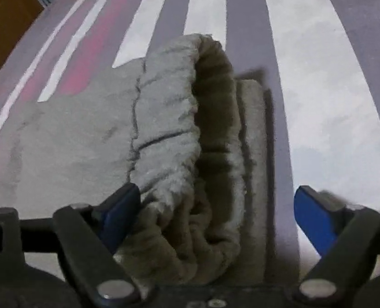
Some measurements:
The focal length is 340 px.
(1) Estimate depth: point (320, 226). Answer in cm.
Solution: roughly 10.7 cm
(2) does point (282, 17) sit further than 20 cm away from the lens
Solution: yes
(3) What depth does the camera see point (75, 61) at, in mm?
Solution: roughly 507 mm
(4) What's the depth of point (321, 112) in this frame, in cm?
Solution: roughly 18.3 cm
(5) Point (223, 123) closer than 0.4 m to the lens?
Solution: yes
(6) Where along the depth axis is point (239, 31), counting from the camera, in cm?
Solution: roughly 28.3 cm
